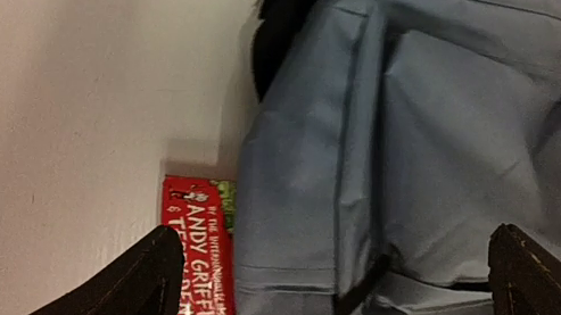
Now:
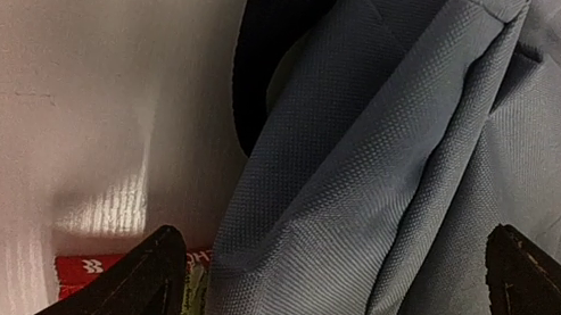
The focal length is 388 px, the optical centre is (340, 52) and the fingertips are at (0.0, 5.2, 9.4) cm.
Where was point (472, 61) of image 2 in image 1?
[355, 41]
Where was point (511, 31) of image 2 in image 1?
[370, 19]
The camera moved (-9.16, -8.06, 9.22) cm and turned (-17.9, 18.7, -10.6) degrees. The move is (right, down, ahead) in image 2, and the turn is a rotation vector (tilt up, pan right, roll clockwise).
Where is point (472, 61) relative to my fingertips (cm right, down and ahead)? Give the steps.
Match in image 1: (355, 41)
Lens distortion: small
Without the rotation = (355, 41) rotated by (17.9, -18.7, 10.6) degrees = (236, -99)
Disparity in x = 236 - 472 = -236 px
Pixels from centre = 236 - 340 = -104 px
Depth = (focal length · move right - pixels from centre · move ahead) / disparity = (388 · (-9.16) - (-104) · 9.22) / (-236) = (-3554.08 - (-958.88)) / (-236) = -2595.2 / (-236) = 11.0 cm
Right of the camera ≈ 3.9 cm
Down from the camera ≈ 0.3 cm
From the fingertips = (right, down, depth) - fingertips = (3.9, 0.3, 11.0) - (0.0, 5.2, 9.4) = (3.9, -4.9, 1.6) cm
If I closed now, would that point be between the fingertips? no
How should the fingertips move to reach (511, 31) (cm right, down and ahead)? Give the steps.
Match in image 1: (370, 19)
Lens distortion: large, but it has little effect on this depth
Without the rotation = (370, 19) rotated by (17.9, -18.7, 10.6) degrees = (257, -120)
Disparity in x = 257 - 511 = -254 px
Pixels from centre = 257 - 340 = -83 px
Depth = (focal length · move right - pixels from centre · move ahead) / disparity = (388 · (-9.16) - (-83) · 9.22) / (-254) = (-3554.08 - (-765.26)) / (-254) = -2788.82 / (-254) = 11.0 cm
Right of the camera ≈ 5.1 cm
Down from the camera ≈ -0.6 cm
From the fingertips = (right, down, depth) - fingertips = (5.1, -0.6, 11.0) - (0.0, 5.2, 9.4) = (5.1, -5.8, 1.6) cm
If I closed now, would that point be between the fingertips? no
